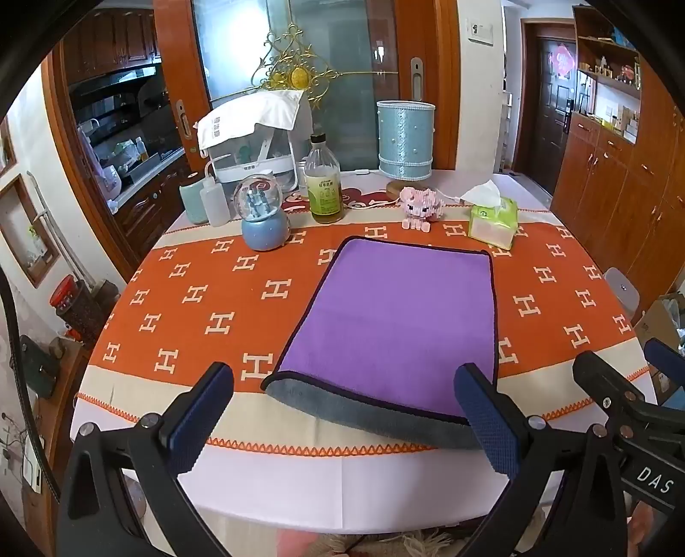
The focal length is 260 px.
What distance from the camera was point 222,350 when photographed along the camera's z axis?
0.366m

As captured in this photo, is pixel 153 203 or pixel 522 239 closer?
pixel 522 239

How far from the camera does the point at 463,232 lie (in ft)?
1.695

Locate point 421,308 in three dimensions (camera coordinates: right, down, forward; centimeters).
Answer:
(12.2, 2.8, 38.4)

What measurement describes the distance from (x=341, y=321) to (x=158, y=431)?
327mm

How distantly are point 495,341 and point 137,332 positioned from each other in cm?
62.6

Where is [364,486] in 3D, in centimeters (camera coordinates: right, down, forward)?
(2.6, 21.5, 22.9)

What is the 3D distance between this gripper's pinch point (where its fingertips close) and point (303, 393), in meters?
0.190

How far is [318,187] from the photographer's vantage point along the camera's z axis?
50.4 centimetres

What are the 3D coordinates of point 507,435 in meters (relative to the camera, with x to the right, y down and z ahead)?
(0.052, 0.045, 0.061)

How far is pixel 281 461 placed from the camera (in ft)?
0.833

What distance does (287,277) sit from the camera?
1.525 feet

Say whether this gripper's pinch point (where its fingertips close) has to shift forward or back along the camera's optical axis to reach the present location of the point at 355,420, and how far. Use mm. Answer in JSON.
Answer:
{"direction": "forward", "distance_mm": 143}

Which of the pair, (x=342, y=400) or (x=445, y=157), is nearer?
(x=342, y=400)

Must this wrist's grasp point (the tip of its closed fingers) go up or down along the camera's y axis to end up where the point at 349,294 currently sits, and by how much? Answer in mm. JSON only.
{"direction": "up", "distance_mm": 28}

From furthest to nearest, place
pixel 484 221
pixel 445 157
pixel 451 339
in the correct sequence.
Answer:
pixel 445 157
pixel 484 221
pixel 451 339

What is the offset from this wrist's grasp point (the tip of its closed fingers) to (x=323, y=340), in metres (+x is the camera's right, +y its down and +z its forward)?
(-0.024, 0.036, 0.233)

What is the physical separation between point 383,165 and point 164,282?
57.6 cm

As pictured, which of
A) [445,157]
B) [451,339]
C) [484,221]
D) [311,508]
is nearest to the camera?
[311,508]

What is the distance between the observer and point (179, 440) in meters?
0.062

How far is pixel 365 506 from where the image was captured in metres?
0.212

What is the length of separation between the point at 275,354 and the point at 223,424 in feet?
0.412

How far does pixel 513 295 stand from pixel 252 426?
1.485ft

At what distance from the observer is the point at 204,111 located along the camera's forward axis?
62.9cm

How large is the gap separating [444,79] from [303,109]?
0.438m

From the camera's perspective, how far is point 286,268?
1.581ft

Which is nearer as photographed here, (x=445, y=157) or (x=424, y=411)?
(x=424, y=411)
